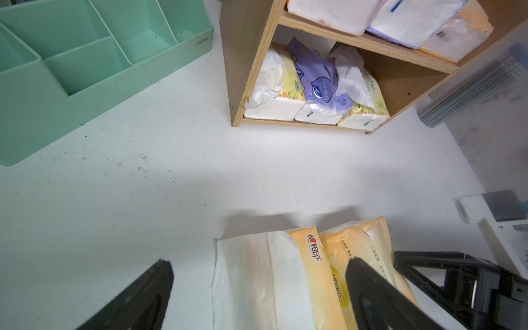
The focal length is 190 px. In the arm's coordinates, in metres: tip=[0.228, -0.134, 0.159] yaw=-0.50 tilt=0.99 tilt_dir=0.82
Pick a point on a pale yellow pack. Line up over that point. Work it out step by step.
Pale yellow pack: pixel (329, 319)
Where the gripper would land: (217, 266)
Error right in the image ≈ 0.093 m
Error up in the image ≈ -0.040 m
Image right, in the arm's axes = (cos(yaw), sin(yaw)) = (cos(-0.50), sin(-0.50)) = (0.878, -0.479)
Image up, in the arm's axes = (-sin(yaw), cos(yaw)) = (0.479, 0.878)
Move = error right × image right + error up × image up = 0.093 × (0.878, -0.479) + (-0.040) × (0.479, 0.878) = (0.062, -0.080) m
New position = tip + move = (0.228, -0.134) + (0.062, -0.080) = (0.290, -0.214) m
Length of the move = √(0.062² + (-0.080)²) = 0.101 m
Lined up before moving (within 0.02 m)? 0.101 ≥ 0.02, so no
